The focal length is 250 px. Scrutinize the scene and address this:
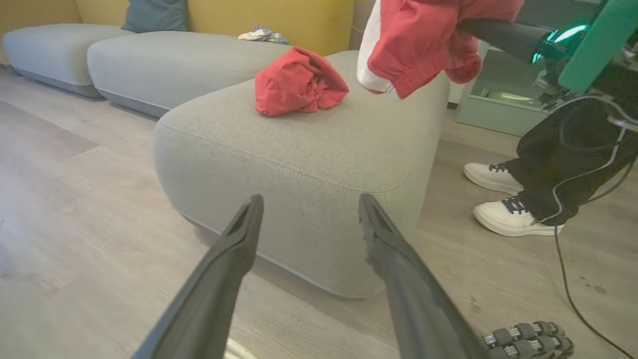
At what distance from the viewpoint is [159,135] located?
1.615 feet

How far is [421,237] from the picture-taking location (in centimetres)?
72.3

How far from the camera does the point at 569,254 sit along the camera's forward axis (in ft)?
2.275

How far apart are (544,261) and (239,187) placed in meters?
0.862

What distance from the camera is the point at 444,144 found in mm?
1204

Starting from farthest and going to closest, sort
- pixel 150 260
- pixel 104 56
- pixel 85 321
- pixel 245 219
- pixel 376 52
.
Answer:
pixel 104 56 > pixel 150 260 > pixel 85 321 > pixel 376 52 > pixel 245 219

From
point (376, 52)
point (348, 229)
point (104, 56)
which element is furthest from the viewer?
point (104, 56)

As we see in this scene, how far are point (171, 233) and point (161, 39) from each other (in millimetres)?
1043

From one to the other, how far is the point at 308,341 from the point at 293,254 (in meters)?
0.197

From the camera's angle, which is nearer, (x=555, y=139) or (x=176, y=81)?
(x=555, y=139)

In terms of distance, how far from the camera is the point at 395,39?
0.660ft

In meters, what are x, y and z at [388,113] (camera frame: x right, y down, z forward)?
(0.146, -0.117, 0.494)

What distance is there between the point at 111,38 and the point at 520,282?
1993 millimetres

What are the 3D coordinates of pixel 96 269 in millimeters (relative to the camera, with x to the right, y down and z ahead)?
(-533, 238, 569)

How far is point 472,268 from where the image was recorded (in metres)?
0.642

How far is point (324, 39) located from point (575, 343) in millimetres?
1398

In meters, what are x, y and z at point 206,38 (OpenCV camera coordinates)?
(-0.552, -0.670, 1.206)

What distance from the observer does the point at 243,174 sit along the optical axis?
406 millimetres

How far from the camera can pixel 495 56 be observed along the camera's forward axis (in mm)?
1303

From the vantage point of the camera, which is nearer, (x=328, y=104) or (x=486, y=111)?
(x=328, y=104)

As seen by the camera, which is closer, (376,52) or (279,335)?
(376,52)

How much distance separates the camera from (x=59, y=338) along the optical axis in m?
0.444

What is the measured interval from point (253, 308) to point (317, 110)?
44.1 centimetres
